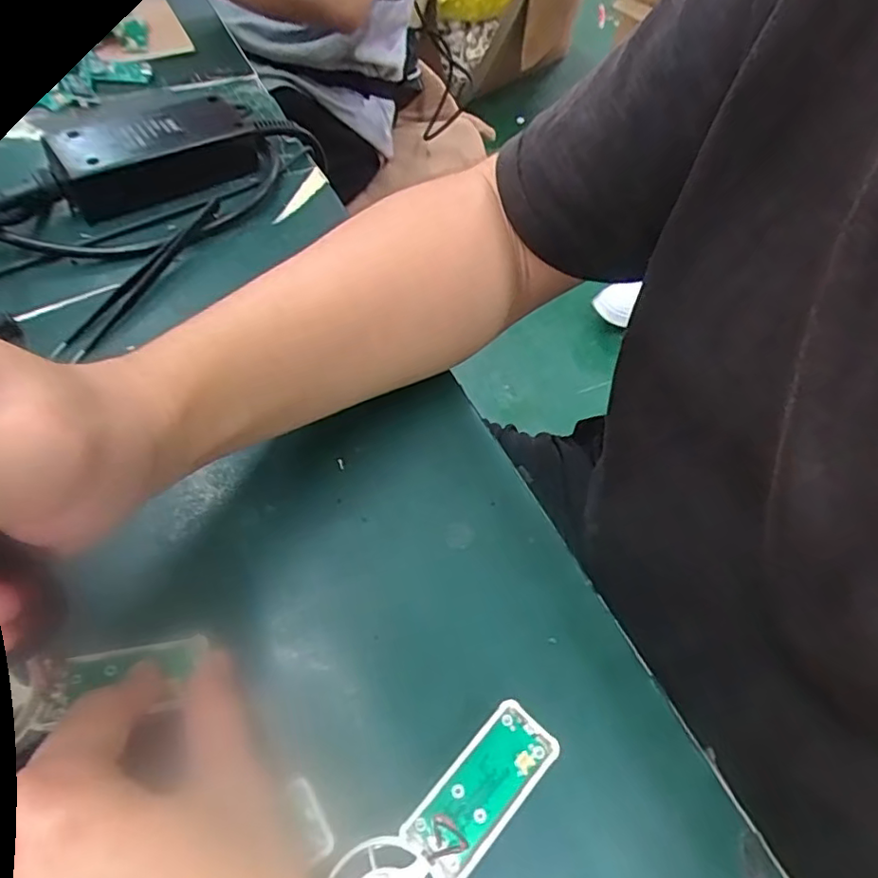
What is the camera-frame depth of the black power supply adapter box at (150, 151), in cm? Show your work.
Edge pixels: (58, 182), (252, 122)
Actual size across the view ~ 13.1 cm
Size in the image = sqrt((252 - 58)**2 + (182 - 122)**2) = 203 px
Focal length ~ 590 px
Depth = focal length * actual size / size in the image = 590 * 13.1 / 203 = 38.1 cm
